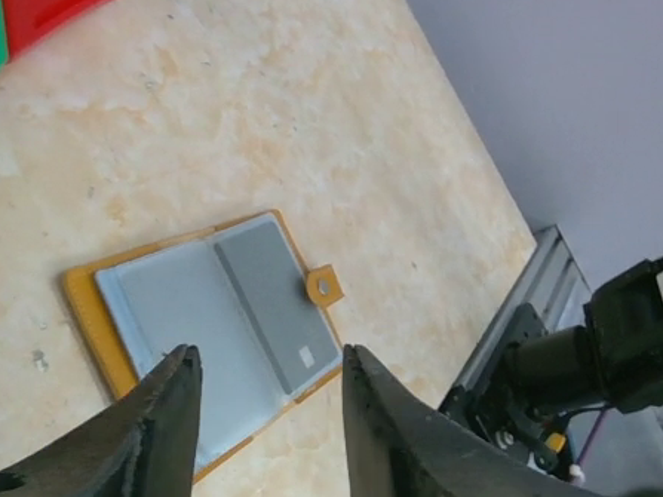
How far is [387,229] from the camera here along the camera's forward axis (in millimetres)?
491

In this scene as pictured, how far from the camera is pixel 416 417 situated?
10.0cm

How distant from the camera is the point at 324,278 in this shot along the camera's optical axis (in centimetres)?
37.1

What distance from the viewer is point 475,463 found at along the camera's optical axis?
0.083 meters

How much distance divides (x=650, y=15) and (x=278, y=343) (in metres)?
0.581

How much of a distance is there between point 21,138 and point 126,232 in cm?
6.1

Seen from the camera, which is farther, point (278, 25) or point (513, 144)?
point (513, 144)

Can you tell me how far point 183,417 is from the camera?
0.384ft

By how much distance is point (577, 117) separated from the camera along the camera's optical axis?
2.486 feet

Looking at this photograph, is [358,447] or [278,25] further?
[278,25]

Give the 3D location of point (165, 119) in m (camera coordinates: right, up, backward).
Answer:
(-0.091, 0.070, -0.344)

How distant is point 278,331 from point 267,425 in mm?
50

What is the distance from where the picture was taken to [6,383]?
0.221 m

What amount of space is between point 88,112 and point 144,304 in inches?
4.00

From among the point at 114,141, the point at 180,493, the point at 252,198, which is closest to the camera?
the point at 180,493

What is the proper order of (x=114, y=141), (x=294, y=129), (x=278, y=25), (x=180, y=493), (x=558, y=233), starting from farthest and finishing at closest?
(x=558, y=233) → (x=278, y=25) → (x=294, y=129) → (x=114, y=141) → (x=180, y=493)

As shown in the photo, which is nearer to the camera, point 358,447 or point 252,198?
point 358,447

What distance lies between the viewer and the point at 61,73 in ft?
0.982

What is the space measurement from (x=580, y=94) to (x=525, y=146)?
8.2 centimetres

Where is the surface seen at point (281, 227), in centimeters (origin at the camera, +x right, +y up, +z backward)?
(-3.0, 1.2, -36.8)

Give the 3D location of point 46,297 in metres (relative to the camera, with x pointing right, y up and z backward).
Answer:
(-0.115, -0.020, -0.248)

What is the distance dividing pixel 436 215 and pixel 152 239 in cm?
32.0

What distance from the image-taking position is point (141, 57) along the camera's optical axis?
349 millimetres
